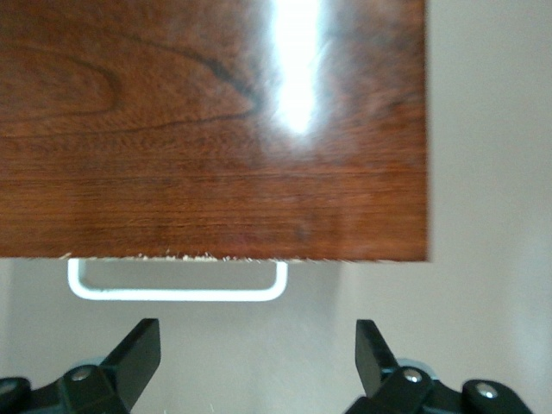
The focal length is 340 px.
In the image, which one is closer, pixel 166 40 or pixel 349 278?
pixel 166 40

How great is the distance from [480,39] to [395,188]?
0.396 metres

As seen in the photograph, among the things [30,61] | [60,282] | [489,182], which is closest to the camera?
[30,61]

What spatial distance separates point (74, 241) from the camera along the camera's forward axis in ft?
0.657

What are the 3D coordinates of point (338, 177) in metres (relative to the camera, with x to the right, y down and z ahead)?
(0.039, -0.022, 0.217)

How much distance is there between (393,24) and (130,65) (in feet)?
0.581

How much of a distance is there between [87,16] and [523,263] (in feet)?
1.798

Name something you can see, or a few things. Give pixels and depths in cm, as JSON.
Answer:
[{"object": "glossy reddish-brown box", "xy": [215, 129], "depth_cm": 21.2}]

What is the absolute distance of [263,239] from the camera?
0.210m

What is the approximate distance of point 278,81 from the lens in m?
0.217

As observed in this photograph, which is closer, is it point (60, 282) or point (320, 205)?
point (320, 205)

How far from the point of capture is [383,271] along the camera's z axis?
1.417 feet

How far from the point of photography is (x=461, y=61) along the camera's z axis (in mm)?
463

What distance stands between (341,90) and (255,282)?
267 millimetres

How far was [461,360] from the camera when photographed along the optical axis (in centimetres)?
43.3

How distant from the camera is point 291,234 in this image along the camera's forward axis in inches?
8.36

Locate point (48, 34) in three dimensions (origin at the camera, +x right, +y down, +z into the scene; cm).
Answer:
(-14.3, -11.0, 20.7)

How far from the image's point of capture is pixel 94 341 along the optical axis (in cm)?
39.5
